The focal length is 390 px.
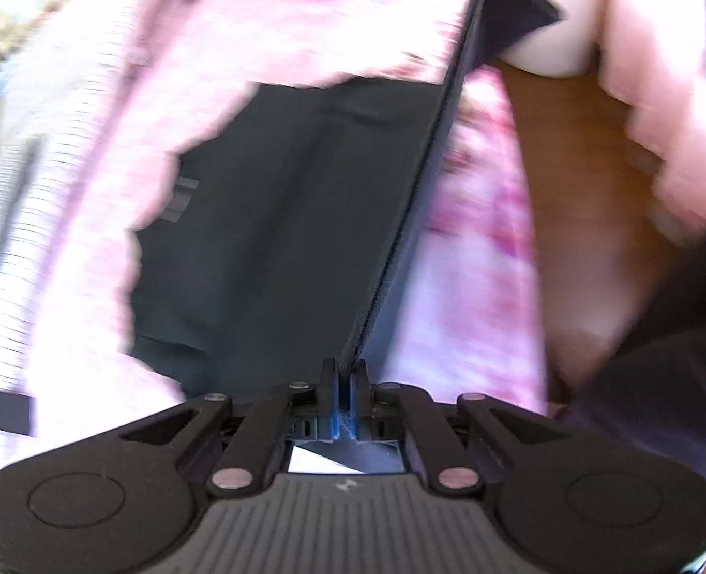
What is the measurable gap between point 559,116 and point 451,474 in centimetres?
135.2

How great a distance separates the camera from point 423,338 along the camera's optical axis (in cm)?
35.5

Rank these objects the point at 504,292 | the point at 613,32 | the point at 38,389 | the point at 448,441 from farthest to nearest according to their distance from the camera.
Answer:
the point at 613,32, the point at 38,389, the point at 504,292, the point at 448,441

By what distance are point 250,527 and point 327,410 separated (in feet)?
0.18

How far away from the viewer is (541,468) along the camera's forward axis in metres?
0.06

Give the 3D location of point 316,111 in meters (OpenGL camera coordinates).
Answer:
(-0.051, 0.248, -0.506)

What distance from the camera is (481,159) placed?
1.299ft

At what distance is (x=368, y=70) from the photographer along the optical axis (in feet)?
1.67

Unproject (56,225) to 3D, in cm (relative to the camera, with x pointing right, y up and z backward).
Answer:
(-63.1, 12.7, -63.6)

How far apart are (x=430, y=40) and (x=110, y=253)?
0.63 meters

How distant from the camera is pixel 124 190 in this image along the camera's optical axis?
0.61 m

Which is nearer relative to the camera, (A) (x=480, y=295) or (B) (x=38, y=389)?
(A) (x=480, y=295)

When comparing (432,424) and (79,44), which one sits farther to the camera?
(79,44)

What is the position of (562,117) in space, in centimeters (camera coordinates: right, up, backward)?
(70.2, 56.2, -106.3)

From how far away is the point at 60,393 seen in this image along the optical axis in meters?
0.50

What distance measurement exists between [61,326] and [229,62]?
61.3 centimetres

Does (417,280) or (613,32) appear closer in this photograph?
(417,280)

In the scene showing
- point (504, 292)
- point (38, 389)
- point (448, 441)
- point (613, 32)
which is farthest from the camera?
point (613, 32)

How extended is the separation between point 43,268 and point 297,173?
0.59 m

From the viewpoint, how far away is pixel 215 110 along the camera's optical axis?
59.8 centimetres

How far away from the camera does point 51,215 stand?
0.63 metres

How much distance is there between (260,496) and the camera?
58 mm

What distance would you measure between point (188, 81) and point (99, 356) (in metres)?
0.59
